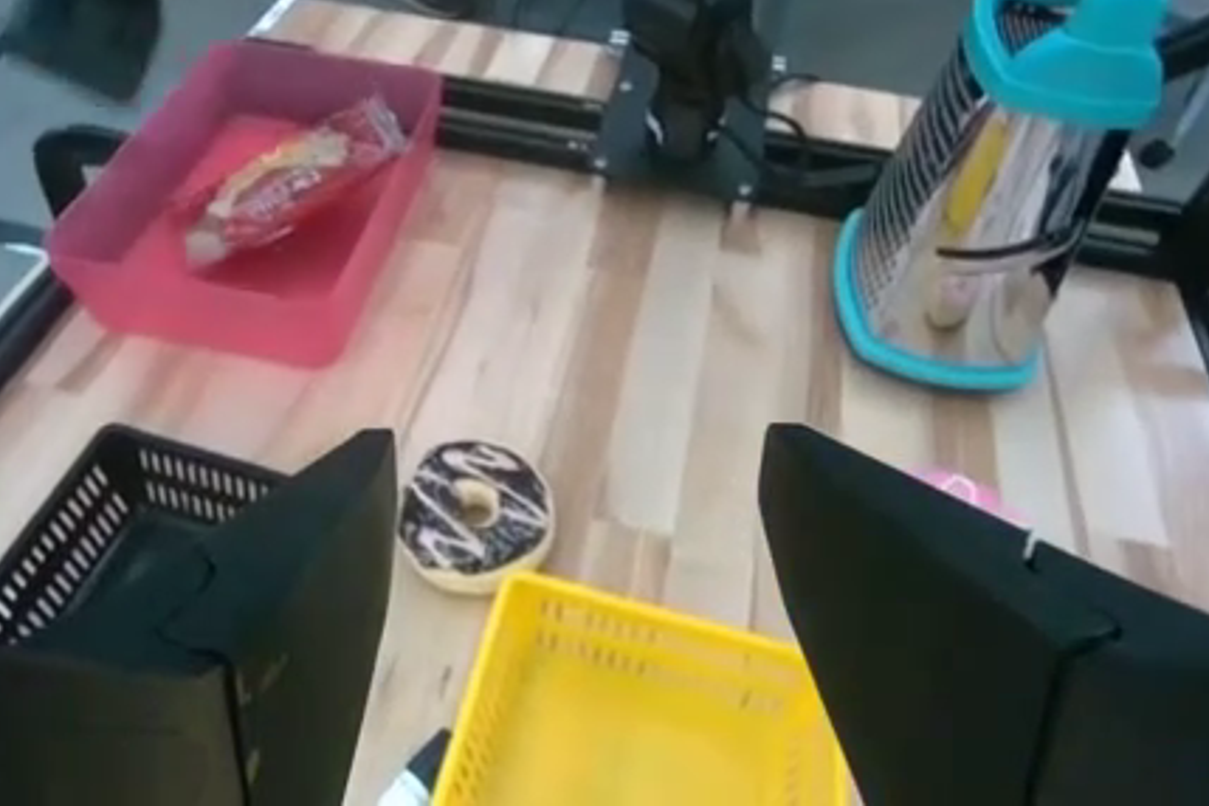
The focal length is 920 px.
For the black slotted basket and the red snack packet at (x=249, y=209), whose distance to the camera is larger?

The red snack packet

Estimate the physical length of the red snack packet at (x=249, y=209) from the picture.

Approx. 176 millimeters

What is the true 3D distance from the red snack packet at (x=249, y=209) to the black slotted basket at (x=142, y=483)?

Approx. 214 millimeters

